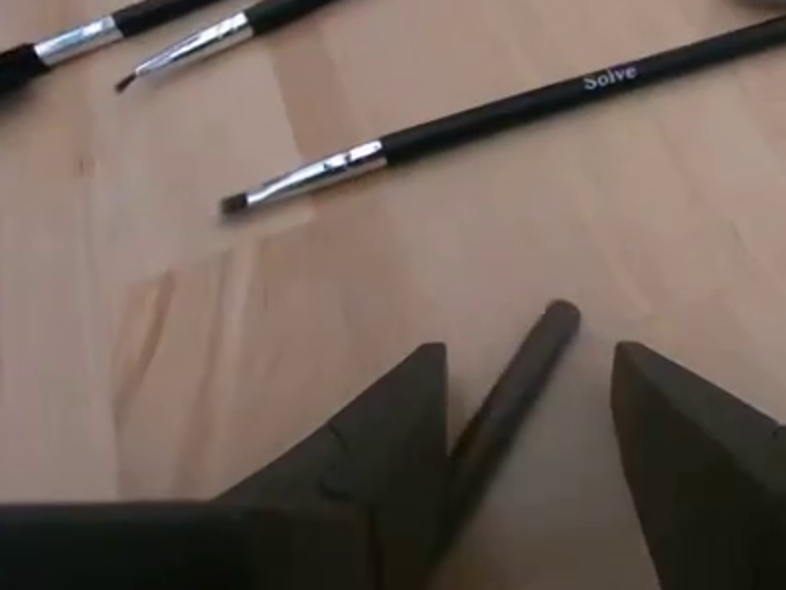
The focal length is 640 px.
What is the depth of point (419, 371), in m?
0.091
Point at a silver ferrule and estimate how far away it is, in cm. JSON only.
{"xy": [97, 32], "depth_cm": 14.9}
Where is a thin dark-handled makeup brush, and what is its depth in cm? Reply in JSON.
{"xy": [445, 133], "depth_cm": 12.7}
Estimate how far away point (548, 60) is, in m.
0.137
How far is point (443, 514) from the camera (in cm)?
9.6
